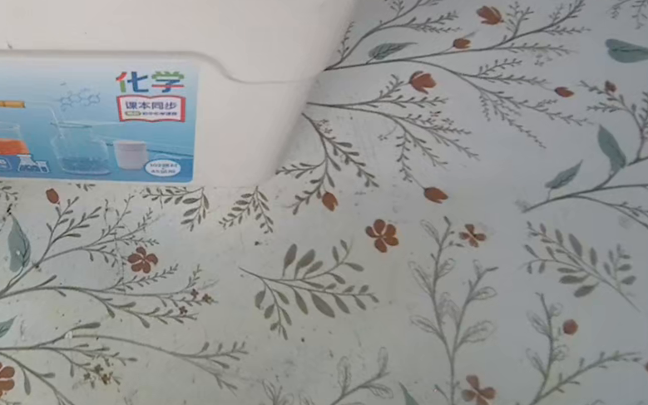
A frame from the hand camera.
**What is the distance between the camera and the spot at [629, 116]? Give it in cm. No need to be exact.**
39 cm

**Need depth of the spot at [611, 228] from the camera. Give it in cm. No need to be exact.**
36 cm

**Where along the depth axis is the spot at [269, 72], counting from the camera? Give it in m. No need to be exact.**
0.22 m

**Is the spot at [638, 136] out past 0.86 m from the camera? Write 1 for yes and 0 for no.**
0

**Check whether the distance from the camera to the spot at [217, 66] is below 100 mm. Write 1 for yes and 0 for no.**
0

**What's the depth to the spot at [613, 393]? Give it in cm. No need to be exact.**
31 cm

